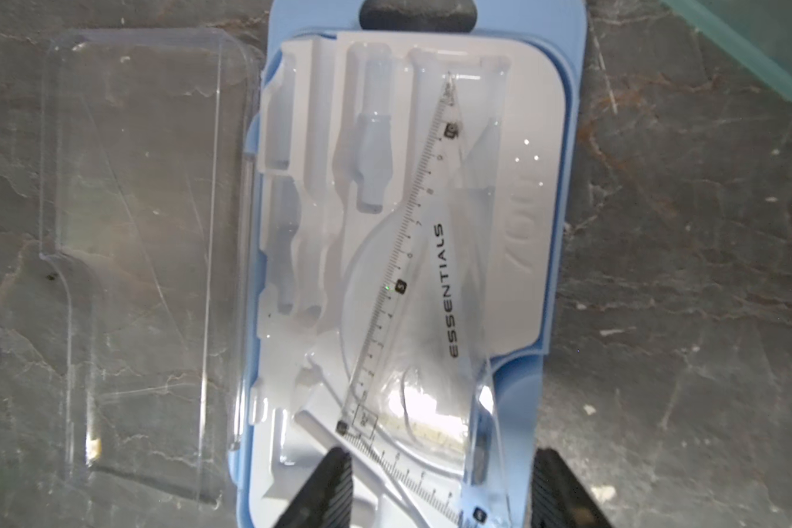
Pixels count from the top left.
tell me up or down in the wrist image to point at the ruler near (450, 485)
Down.

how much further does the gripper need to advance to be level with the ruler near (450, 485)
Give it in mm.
19 mm.

